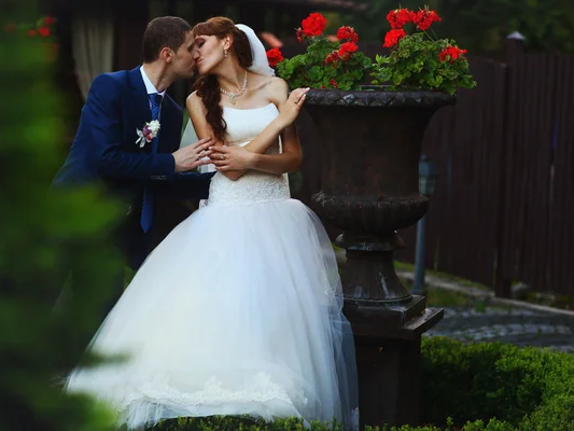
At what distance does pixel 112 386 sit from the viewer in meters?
3.74

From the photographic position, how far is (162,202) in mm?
9818

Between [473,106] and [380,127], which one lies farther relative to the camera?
[473,106]

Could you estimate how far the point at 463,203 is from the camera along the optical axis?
367 inches

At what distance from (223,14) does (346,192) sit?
11.3 meters

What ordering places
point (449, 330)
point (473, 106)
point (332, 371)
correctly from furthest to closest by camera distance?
point (473, 106) → point (449, 330) → point (332, 371)

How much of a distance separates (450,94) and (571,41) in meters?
10.4

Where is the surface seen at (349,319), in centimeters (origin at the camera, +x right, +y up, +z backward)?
(26, -44, -419)

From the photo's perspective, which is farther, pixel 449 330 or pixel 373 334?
pixel 449 330

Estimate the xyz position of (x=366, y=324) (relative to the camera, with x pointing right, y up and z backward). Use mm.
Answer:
(332, -455, -4157)

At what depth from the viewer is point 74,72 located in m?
14.2

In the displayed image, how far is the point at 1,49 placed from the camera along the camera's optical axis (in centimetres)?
83

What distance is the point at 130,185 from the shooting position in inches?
188

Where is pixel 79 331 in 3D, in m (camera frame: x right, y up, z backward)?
(-0.20, -0.11, -0.96)

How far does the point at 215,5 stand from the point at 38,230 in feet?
46.7

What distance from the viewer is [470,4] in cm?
1561

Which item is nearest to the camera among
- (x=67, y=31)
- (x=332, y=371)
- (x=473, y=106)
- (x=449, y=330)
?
(x=332, y=371)

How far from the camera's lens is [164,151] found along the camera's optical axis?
492 cm

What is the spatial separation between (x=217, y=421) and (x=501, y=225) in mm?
5710

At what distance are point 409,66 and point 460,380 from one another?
1.66 metres

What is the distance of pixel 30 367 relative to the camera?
92cm

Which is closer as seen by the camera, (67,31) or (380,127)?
(380,127)

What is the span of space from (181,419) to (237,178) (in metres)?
1.21
